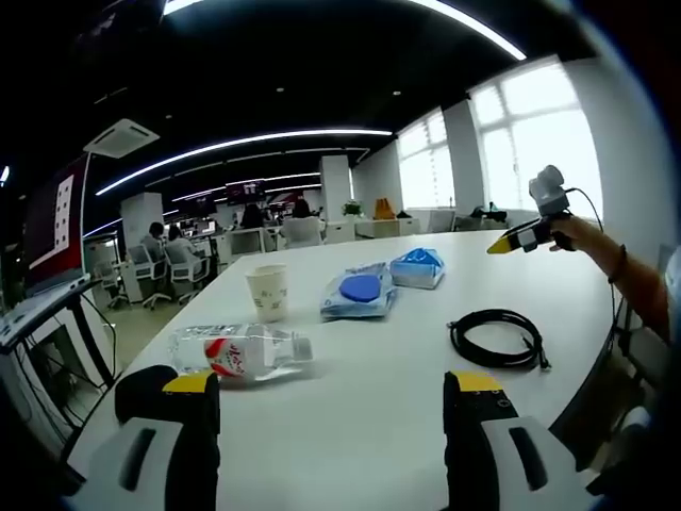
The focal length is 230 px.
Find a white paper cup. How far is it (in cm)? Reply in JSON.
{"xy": [268, 284], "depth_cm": 34.2}
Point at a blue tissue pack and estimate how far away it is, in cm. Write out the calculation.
Position in the image: (360, 293)
Edge pixels: (325, 293), (395, 289)
Size in pixels = √((395 - 325)² + (293 - 289)²) = 70 px
True size ≈ 13.2 cm
Depth = focal length · true size / size in pixels = 230 · 13.2 / 70 = 43.4 cm
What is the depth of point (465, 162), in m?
2.587
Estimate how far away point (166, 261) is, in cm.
262.4
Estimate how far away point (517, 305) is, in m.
0.302
